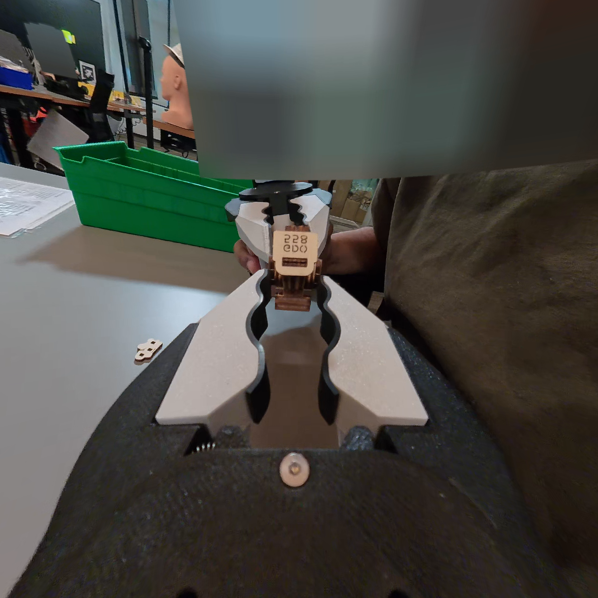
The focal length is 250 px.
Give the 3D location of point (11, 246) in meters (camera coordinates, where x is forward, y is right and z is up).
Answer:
(0.296, -0.338, 0.062)

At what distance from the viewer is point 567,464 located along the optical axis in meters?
0.127

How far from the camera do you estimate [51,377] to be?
185 millimetres

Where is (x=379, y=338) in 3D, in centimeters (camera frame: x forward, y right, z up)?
(8.9, 2.8, -1.4)

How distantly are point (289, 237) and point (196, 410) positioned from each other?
0.084m

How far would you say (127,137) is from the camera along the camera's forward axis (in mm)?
3779

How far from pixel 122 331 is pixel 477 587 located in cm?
27.8

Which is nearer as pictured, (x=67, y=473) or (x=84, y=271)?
(x=67, y=473)

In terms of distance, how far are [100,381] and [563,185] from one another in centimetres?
34.7

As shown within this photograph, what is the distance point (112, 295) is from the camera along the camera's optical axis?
27.4cm

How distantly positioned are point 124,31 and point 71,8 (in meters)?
5.243

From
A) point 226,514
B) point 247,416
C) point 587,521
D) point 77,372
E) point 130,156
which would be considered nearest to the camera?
point 226,514

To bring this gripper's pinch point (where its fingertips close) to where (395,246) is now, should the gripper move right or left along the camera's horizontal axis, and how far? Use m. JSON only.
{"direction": "right", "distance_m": 0.115}

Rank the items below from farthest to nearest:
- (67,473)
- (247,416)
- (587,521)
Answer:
(67,473)
(587,521)
(247,416)

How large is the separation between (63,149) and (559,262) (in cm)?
53.6

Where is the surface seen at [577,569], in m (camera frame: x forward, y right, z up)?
(0.122, 0.136, -0.132)

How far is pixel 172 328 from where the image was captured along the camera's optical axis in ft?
0.845

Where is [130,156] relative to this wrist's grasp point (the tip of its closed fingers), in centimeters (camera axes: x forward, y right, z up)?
(34.5, -33.5, 26.8)

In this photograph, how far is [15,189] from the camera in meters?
0.415

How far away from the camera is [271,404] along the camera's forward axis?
215 millimetres

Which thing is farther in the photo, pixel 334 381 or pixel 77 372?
pixel 77 372

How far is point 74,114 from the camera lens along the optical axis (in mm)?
2405

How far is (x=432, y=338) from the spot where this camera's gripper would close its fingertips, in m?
0.145

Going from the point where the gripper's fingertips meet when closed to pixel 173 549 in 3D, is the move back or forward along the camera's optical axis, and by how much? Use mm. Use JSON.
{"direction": "back", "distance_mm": 112}

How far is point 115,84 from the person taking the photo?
179.23 inches

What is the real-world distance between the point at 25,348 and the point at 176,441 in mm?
232

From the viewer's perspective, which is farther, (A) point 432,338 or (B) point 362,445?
(A) point 432,338
